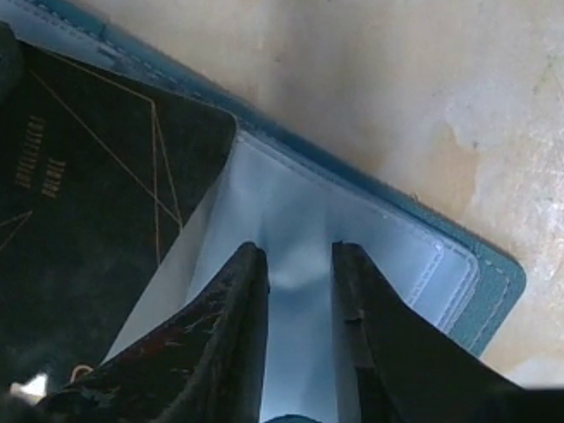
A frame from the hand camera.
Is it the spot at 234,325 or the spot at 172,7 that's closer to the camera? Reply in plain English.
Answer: Of the spot at 234,325 and the spot at 172,7, the lower depth value goes to the spot at 234,325.
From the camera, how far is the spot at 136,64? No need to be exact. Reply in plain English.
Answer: From the viewpoint of this photo, the spot at 136,64 is 15 centimetres away.
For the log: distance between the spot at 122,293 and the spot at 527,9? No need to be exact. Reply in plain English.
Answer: The actual distance between the spot at 122,293 and the spot at 527,9 is close to 10 centimetres.
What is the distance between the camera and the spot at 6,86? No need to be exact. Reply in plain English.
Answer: Measured from the camera, the spot at 6,86 is 15 centimetres away.
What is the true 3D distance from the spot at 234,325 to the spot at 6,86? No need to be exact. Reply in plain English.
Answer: The real-world distance between the spot at 234,325 and the spot at 6,86 is approximately 7 centimetres.
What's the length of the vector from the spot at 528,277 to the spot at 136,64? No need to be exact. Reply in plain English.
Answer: The spot at 528,277 and the spot at 136,64 are 9 centimetres apart.
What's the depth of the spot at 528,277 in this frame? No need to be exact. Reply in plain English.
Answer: The camera is separated from the spot at 528,277 by 15 centimetres.
